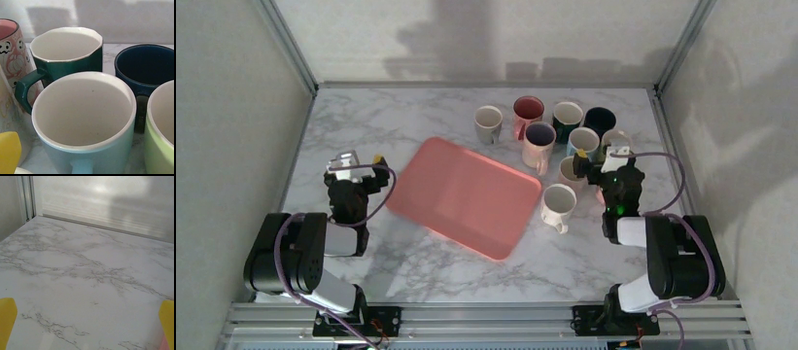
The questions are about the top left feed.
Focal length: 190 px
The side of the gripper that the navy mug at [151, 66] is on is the right.
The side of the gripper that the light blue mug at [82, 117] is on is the left.
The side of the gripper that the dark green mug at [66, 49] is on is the left.
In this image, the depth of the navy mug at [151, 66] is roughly 0.273 metres.
